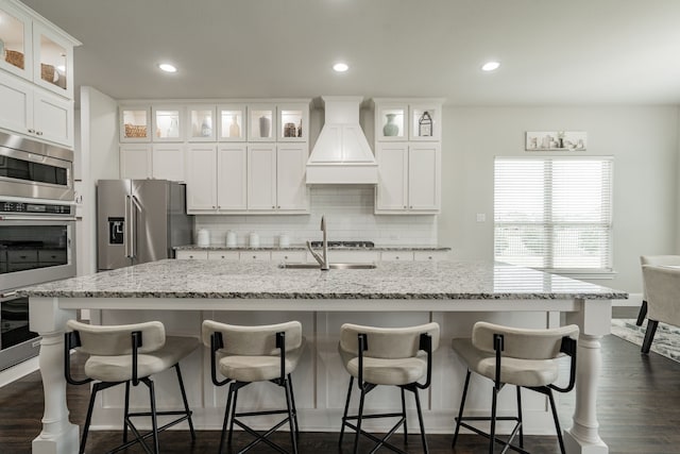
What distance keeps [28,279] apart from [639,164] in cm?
705

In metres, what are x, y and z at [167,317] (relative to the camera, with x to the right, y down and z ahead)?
(-1.01, 0.53, 2.15)

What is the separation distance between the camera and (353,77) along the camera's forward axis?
13.0 ft

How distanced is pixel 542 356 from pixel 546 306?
27 cm

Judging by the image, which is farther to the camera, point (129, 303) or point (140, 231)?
point (140, 231)

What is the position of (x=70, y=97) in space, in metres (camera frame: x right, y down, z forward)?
(-2.36, -1.14, 3.22)

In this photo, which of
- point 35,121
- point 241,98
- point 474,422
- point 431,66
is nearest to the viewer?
point 474,422

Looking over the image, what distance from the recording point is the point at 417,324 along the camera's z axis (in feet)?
6.97

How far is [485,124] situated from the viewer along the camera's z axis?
5082 mm

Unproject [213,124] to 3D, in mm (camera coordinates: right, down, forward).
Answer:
(-1648, -1324, 4770)

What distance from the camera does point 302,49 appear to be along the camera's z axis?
3.33m

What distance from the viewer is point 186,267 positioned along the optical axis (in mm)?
2545

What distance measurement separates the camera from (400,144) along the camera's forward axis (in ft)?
15.4

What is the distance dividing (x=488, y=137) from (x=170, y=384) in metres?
4.75

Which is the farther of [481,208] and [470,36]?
[481,208]

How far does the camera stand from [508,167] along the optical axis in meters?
5.14

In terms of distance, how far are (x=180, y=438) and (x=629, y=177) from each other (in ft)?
19.9

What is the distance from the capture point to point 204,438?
2.08 m

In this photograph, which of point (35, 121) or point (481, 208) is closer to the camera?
point (35, 121)

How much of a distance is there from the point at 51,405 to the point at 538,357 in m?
2.34

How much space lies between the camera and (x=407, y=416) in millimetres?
2107

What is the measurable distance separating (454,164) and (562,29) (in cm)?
227

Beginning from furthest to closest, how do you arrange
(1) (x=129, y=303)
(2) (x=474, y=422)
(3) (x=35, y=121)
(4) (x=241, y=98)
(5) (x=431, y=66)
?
1. (4) (x=241, y=98)
2. (5) (x=431, y=66)
3. (3) (x=35, y=121)
4. (2) (x=474, y=422)
5. (1) (x=129, y=303)
